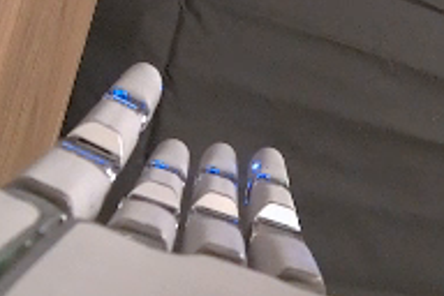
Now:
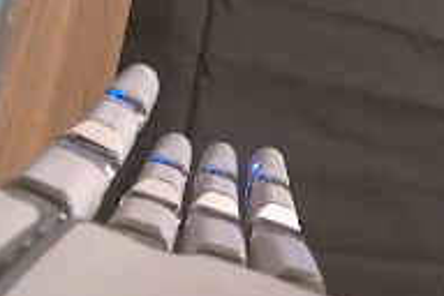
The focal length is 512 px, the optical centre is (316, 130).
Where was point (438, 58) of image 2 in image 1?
[410, 87]
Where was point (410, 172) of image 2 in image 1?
[377, 199]
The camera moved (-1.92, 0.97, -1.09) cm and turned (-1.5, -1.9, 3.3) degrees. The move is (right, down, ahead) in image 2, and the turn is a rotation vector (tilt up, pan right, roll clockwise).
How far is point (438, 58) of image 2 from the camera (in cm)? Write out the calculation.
In image 1: (410, 87)
Lens distortion: small, but non-square pixels can throw off triangulation
Depth ≈ 70.6 cm
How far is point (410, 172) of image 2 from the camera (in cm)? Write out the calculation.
In image 1: (377, 199)
Lens distortion: small, but non-square pixels can throw off triangulation
Depth ≈ 69.9 cm
